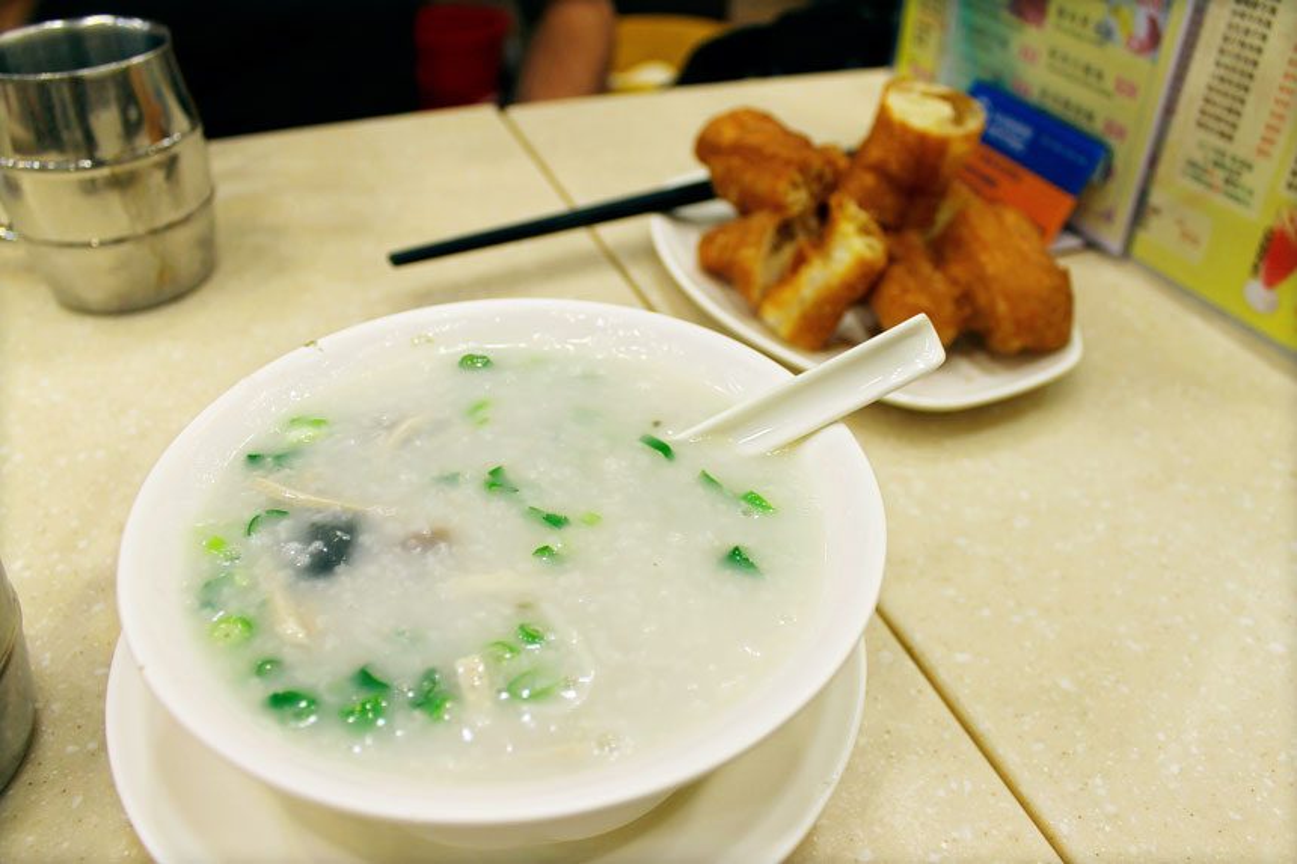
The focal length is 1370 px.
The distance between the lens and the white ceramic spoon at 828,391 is 33.3 centimeters.
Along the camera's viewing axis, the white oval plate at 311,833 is 28.9 centimeters out.
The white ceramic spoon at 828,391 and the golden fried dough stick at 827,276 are 13.7 centimeters apart.
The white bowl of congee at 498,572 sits 30.3 centimeters from the camera.
